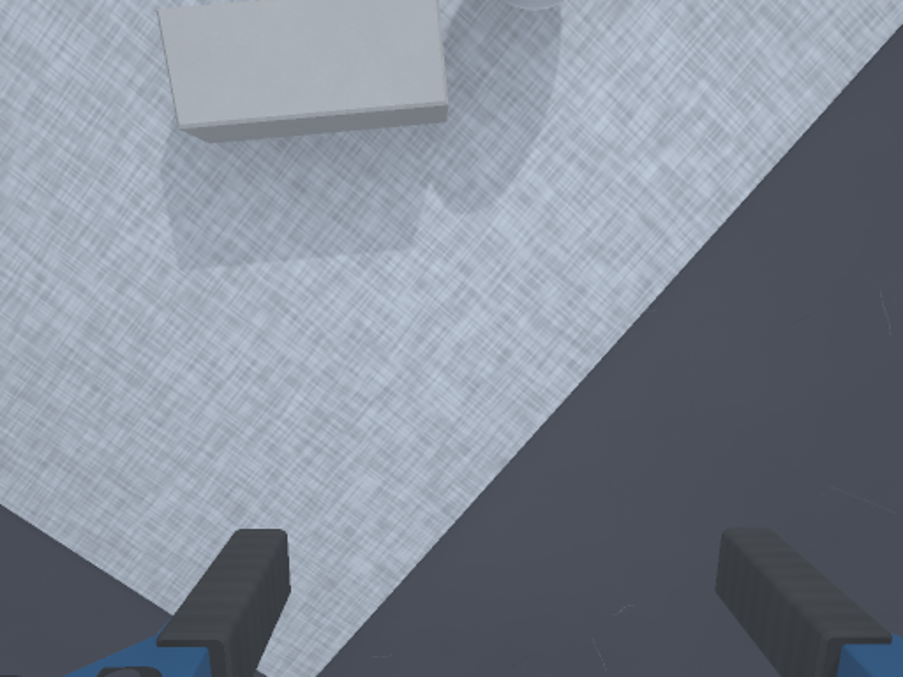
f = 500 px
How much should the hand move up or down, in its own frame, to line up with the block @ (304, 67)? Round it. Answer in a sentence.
You need 0.11 m up.
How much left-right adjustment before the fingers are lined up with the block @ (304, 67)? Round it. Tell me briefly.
Best guess: 0.06 m left.
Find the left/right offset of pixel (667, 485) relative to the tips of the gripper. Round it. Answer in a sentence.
My estimate is 0.09 m right.
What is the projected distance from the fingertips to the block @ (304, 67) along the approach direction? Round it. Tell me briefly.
Around 0.10 m forward.
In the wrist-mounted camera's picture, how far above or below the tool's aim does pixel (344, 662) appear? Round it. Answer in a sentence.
You need 0.15 m down.
